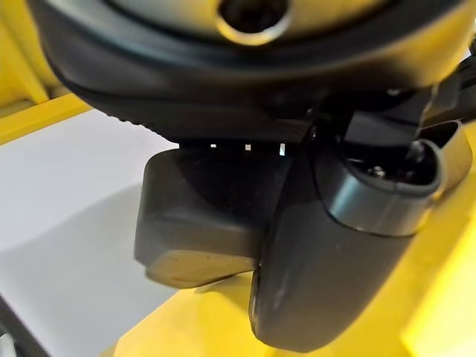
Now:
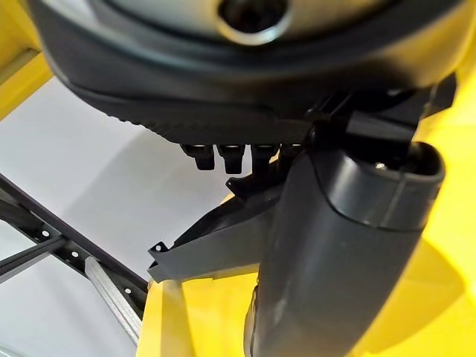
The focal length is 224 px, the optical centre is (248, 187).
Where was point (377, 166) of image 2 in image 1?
on the gripper
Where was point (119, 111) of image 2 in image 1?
on the gripper
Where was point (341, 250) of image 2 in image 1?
on the gripper
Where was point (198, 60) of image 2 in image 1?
on the gripper
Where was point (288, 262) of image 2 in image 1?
on the gripper
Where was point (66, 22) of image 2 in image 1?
on the gripper
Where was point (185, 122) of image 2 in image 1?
on the gripper
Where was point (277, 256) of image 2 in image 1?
on the gripper
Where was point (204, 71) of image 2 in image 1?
on the gripper
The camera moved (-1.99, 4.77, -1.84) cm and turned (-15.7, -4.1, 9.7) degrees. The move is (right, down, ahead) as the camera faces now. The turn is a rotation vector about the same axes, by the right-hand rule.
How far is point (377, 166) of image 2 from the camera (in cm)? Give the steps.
In image 1: it moves with the camera, so can't triangulate
Estimated depth ≈ 5.0 cm
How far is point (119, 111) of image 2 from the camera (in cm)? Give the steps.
In image 1: it moves with the camera, so can't triangulate
Estimated depth ≈ 6.4 cm
